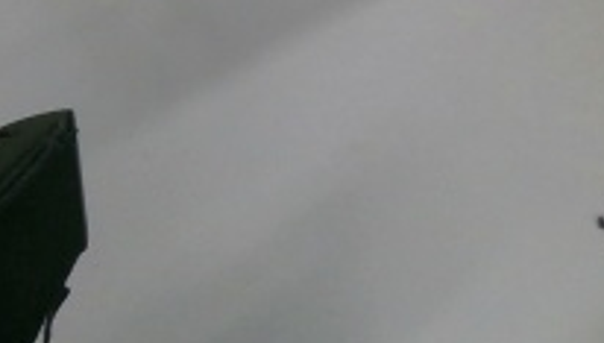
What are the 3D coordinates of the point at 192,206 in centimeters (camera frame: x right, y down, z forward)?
(-3.1, 1.0, 18.2)

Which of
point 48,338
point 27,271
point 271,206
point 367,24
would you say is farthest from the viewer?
point 367,24

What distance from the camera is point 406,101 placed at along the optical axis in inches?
8.13

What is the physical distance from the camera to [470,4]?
0.764ft

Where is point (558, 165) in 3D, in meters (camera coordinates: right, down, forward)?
(0.078, -0.002, 0.197)

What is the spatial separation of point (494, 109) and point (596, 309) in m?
0.067

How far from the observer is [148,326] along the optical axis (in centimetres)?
16.3

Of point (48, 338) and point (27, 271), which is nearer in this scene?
point (27, 271)

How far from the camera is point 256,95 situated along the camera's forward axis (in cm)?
20.4

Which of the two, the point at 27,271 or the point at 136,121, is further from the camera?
the point at 136,121

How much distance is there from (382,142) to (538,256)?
54 mm

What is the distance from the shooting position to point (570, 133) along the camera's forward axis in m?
0.204

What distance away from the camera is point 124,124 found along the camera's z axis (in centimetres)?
19.5

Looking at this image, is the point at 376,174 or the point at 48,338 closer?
the point at 48,338

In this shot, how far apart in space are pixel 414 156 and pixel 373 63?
0.126 ft

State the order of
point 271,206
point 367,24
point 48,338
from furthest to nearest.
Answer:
point 367,24 > point 271,206 > point 48,338

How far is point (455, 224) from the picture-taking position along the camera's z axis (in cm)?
18.5

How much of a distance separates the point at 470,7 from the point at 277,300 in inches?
5.19

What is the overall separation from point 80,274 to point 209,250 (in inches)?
1.35

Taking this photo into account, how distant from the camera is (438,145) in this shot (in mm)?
199

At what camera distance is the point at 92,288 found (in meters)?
0.167

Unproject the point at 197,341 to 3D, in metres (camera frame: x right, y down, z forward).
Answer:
(-0.026, 0.042, 0.162)

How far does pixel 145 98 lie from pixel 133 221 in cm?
4.4
